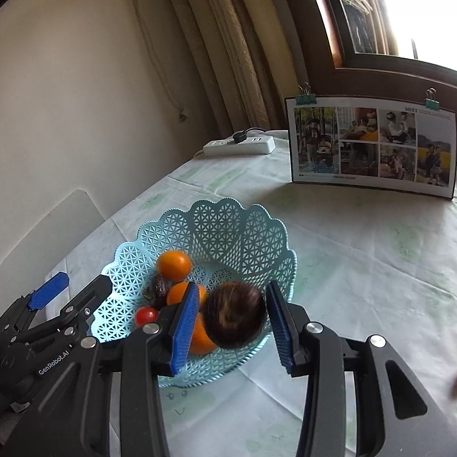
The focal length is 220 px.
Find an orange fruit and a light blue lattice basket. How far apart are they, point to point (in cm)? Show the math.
Orange fruit: at (173, 264), depth ≈ 23.7 cm
Light blue lattice basket: at (229, 242), depth ≈ 26.2 cm
Gap across the image ≈ 6.8 cm
Depth gap = 26.2 - 23.7 = 2.5 cm
Distance = sqrt(gap across the image^2 + depth gap^2) = sqrt(6.8^2 + 2.5^2) = 7.2 cm
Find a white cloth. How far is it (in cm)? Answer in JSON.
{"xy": [360, 248], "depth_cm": 21.8}
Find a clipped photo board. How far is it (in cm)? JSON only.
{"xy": [379, 143], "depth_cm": 25.0}
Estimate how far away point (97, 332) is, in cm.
16.6
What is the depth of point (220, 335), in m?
0.103
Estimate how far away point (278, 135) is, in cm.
51.6
